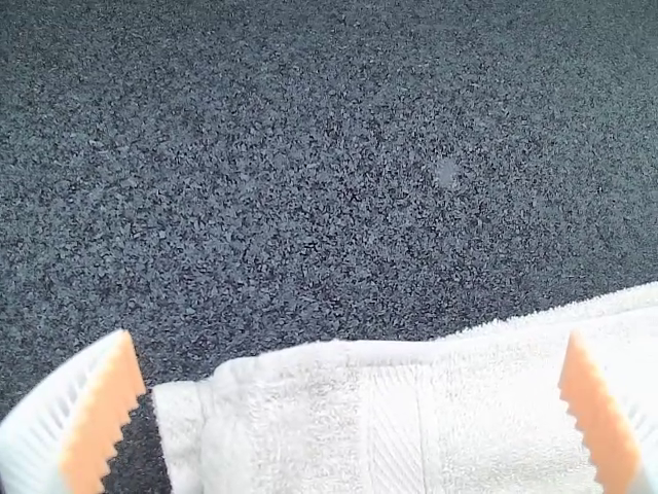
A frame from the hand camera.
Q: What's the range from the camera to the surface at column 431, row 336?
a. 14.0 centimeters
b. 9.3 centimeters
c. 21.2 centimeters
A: c.
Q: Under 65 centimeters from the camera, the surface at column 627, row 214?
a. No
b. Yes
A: b.
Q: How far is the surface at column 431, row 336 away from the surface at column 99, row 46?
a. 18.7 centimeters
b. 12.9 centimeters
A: a.
